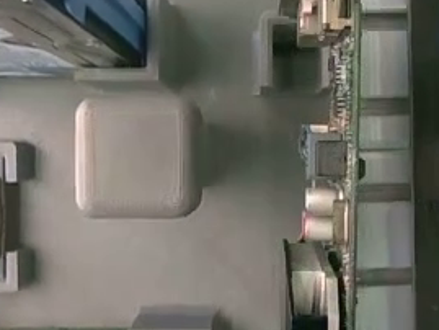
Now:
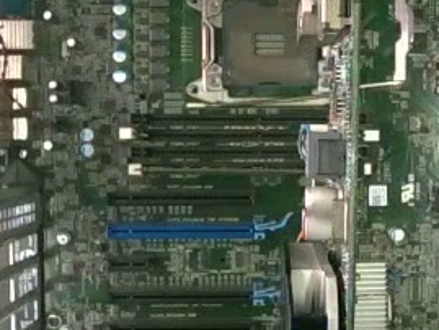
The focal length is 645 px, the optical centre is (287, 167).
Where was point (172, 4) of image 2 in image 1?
out of view
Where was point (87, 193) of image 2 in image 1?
out of view
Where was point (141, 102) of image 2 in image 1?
out of view
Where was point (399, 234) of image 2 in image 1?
out of view
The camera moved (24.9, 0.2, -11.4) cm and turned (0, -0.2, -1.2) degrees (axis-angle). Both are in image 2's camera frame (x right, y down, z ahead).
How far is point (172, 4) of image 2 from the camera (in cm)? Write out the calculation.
In image 1: out of view, so can't triangulate
Estimated depth ≈ 39.8 cm
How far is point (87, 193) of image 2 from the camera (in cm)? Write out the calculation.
In image 1: out of view, so can't triangulate
Estimated depth ≈ 40.1 cm
